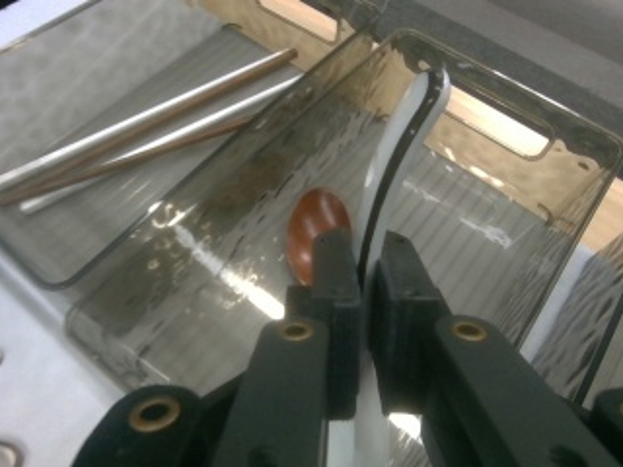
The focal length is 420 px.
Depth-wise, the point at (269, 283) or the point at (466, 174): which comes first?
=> point at (269, 283)
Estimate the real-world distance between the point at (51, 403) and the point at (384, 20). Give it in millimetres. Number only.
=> 315
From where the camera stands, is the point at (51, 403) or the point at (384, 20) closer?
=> point at (51, 403)
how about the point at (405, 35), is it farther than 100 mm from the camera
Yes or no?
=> yes
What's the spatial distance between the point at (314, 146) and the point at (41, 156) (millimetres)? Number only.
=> 196
